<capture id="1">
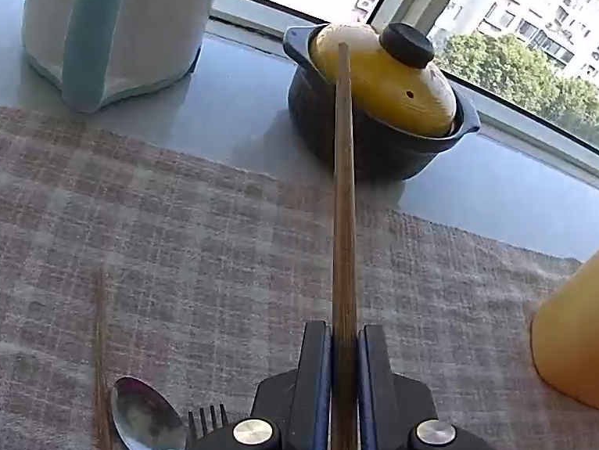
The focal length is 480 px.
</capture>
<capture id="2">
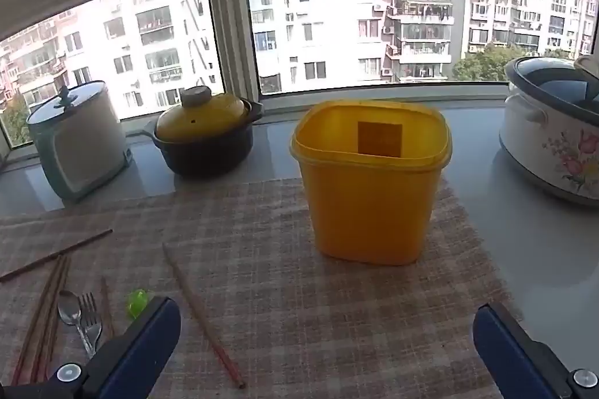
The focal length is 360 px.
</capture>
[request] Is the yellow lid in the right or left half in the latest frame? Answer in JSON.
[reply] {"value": "left"}
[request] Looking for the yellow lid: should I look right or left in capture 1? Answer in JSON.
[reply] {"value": "right"}
